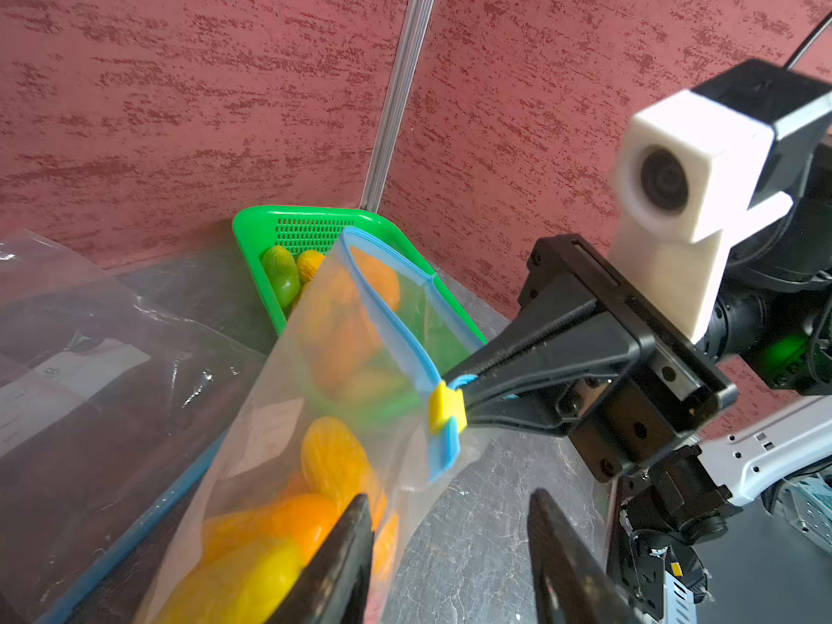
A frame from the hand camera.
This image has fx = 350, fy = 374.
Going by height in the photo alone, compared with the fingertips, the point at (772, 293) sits higher.
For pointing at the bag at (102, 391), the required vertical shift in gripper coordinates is down.
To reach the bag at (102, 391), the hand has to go left.
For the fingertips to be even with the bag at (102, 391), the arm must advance 9 inches.
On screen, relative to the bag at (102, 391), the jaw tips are lower.
